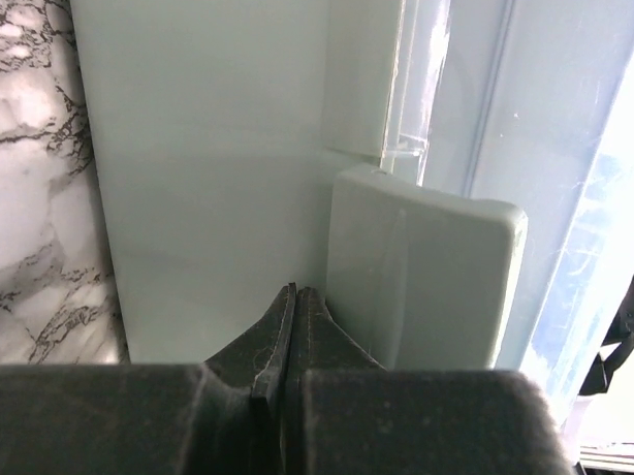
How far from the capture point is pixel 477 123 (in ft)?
0.509

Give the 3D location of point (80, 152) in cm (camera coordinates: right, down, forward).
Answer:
(-8.8, -3.2, 15.1)

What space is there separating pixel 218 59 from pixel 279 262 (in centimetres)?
7.6

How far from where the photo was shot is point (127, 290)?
7.07 inches

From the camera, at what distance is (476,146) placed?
15.9 cm

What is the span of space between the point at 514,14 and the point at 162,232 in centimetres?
15.3

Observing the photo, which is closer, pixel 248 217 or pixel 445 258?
pixel 445 258

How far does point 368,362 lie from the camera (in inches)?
3.12

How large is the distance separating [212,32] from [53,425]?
0.131m

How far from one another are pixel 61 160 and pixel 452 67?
14.2 centimetres

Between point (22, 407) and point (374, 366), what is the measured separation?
57mm

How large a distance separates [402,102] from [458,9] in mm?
35

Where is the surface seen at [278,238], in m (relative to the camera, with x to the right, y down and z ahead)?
(-0.015, 0.000, 0.158)

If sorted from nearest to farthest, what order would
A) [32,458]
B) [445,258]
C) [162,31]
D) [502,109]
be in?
[32,458]
[445,258]
[162,31]
[502,109]

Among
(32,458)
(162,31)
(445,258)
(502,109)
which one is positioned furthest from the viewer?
(502,109)

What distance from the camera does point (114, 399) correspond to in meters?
0.032

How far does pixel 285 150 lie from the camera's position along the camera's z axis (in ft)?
0.474

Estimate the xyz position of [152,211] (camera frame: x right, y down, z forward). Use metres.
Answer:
(-0.065, -0.010, 0.160)

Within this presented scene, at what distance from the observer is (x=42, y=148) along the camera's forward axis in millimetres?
132

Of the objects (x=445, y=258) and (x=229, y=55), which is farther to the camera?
(x=229, y=55)

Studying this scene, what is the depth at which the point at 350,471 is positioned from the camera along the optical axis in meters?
0.029

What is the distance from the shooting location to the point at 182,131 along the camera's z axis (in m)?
0.145

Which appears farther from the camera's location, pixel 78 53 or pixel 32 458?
pixel 78 53
